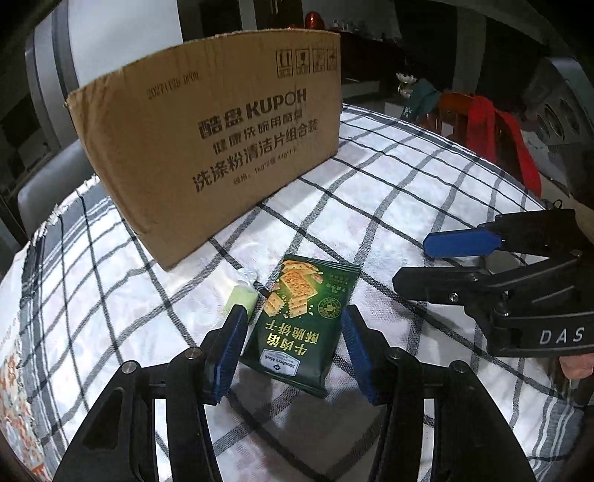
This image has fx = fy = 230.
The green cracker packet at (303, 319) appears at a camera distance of 12.3 centimeters.
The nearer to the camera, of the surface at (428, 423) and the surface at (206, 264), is the surface at (428, 423).
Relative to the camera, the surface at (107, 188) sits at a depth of 9.7 centimeters.
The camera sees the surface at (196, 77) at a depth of 9.6 centimeters.
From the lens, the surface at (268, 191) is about 20.9 centimeters away.
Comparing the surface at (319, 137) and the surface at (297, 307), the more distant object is the surface at (319, 137).
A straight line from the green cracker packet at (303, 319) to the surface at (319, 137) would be 18.5 centimeters long.
